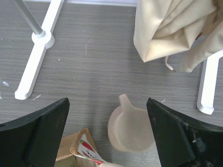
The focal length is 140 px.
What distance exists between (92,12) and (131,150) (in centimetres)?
43.6

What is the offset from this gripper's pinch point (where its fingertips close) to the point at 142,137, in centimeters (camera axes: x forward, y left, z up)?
(-0.2, -3.8, -3.9)

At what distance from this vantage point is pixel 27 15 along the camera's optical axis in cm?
30.8

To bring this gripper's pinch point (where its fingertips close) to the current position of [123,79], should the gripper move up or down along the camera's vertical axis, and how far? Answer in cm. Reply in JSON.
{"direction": "up", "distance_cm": 3.3}

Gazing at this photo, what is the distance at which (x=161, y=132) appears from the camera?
0.359ft

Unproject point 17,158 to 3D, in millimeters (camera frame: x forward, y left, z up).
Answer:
(71, 49, -39)

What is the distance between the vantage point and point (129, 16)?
1.436 ft

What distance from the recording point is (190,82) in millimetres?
375

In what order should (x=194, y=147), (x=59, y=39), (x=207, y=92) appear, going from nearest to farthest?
(x=194, y=147) < (x=207, y=92) < (x=59, y=39)

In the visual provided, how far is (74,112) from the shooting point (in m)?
0.358

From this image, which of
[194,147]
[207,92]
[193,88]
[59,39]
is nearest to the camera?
[194,147]

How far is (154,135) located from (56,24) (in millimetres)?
444

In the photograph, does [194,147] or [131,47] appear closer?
[194,147]

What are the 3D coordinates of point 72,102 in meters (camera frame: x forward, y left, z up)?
(0.365, 0.098, -0.046)

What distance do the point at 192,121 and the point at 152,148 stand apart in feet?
0.936

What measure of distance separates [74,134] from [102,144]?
72 millimetres

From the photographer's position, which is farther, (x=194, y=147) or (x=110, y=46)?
(x=110, y=46)

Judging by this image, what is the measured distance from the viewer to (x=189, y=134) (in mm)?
70

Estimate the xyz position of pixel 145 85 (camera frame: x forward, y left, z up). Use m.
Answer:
(0.375, -0.099, -0.001)

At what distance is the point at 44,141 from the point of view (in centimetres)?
9.8

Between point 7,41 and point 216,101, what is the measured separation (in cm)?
63.2

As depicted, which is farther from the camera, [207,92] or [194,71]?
[194,71]

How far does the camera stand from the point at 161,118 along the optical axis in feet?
0.361

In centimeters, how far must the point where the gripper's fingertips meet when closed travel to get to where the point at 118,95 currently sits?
22.0

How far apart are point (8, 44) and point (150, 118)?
0.474 m

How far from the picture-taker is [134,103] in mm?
362

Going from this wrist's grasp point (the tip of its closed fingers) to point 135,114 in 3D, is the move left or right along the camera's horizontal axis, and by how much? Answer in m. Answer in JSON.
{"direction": "right", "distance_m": 0.032}
